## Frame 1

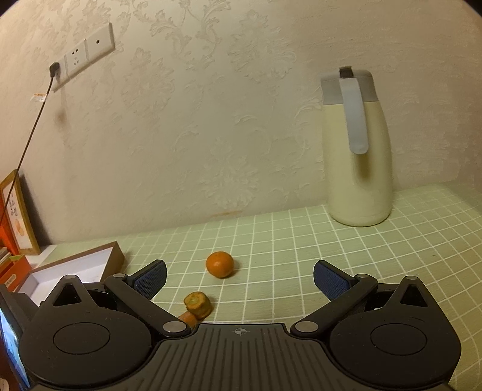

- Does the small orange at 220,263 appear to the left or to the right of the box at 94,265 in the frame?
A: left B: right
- B
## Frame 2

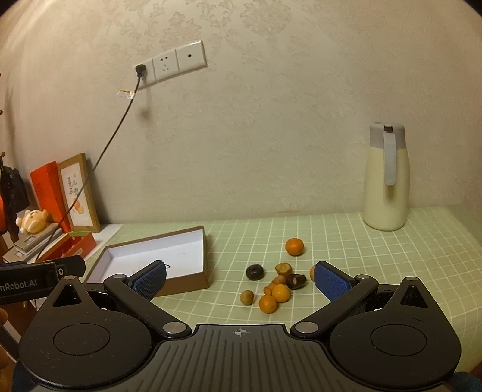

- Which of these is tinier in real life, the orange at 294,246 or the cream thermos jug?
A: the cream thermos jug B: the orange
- B
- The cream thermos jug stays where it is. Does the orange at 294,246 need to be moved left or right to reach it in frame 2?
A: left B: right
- B
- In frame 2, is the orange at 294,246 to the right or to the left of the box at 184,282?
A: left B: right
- B
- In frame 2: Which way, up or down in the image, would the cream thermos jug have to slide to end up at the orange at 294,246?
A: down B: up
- A
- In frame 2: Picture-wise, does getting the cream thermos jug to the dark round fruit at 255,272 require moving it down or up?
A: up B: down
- B
